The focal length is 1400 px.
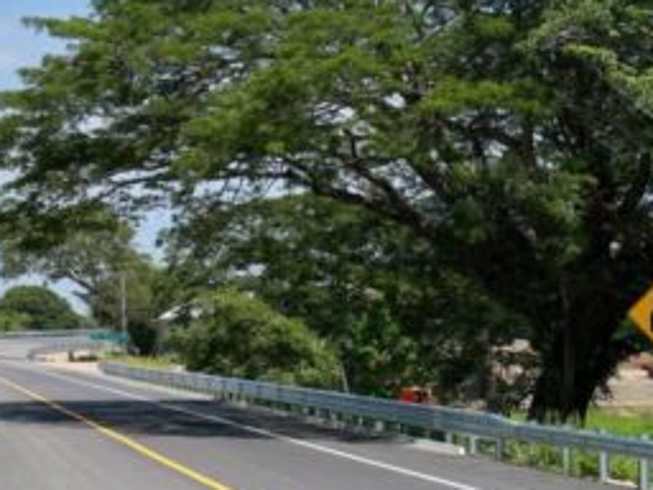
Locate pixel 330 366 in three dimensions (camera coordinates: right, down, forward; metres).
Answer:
(0.20, 5.13, 59.64)

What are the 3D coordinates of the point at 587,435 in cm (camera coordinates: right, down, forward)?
(409, 298, 2155)

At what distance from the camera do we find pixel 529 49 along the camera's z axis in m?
29.5

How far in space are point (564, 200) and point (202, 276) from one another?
30.7 meters

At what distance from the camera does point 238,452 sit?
83.6 ft

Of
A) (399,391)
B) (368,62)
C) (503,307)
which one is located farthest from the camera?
(399,391)

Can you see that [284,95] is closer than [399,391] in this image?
Yes

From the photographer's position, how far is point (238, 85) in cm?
3190

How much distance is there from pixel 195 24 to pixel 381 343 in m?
25.7

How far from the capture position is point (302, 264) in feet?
137

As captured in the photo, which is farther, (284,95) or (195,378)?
(195,378)

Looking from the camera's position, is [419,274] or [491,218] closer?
[491,218]

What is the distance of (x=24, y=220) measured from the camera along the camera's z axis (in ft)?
125

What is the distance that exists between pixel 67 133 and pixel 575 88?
12.3 metres

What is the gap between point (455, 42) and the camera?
31708 mm

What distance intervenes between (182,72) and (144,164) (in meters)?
3.03

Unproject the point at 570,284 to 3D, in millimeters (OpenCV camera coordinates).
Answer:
(6001, 965, 34133)

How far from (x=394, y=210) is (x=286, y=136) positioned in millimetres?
6204

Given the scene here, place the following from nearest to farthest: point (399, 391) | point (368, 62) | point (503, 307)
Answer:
point (368, 62) < point (503, 307) < point (399, 391)

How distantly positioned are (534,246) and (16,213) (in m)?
13.4

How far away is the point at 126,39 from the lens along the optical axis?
3346cm

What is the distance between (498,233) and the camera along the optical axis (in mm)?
33681

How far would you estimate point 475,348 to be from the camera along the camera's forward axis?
42.4 metres
